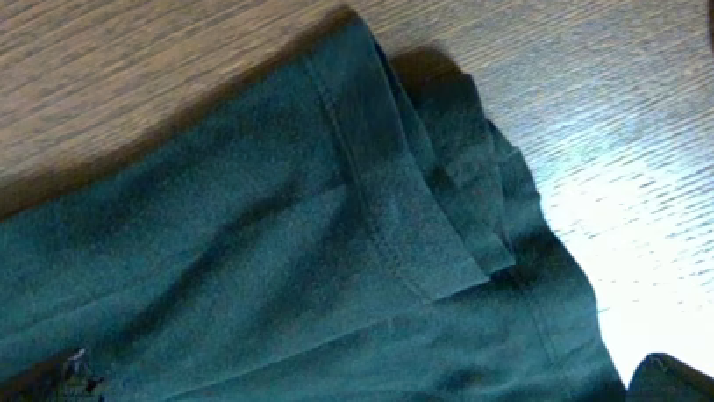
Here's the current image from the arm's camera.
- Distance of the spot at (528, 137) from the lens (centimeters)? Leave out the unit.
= 20.1
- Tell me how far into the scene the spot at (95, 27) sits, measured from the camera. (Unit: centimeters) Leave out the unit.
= 17.7
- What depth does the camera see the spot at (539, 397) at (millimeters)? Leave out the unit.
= 237
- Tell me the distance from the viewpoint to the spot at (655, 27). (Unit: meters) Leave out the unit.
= 0.189
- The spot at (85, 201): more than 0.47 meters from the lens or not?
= no
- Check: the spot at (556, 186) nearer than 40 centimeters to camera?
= yes
